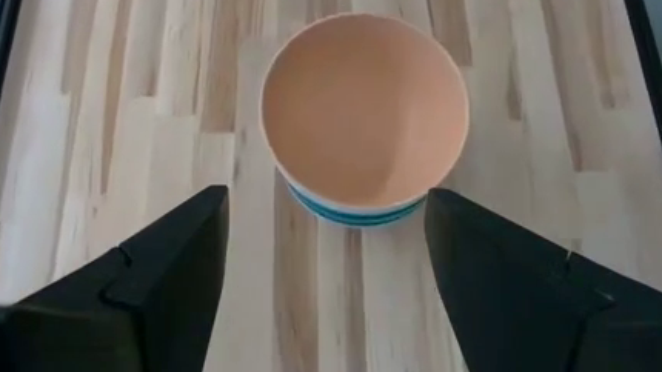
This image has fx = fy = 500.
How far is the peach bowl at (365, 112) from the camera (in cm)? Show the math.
Real size ≈ 15.6 cm
Edges: (290, 187), (436, 41)
Size in the image = √((436 − 290)² + (187 − 41)²) = 206 px
Distance from the camera = focal length × real size / size in the image = 500 × 15.6 / 206 = 37.9 cm
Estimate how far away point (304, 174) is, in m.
0.368
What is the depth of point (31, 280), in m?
0.505
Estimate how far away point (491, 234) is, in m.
0.080
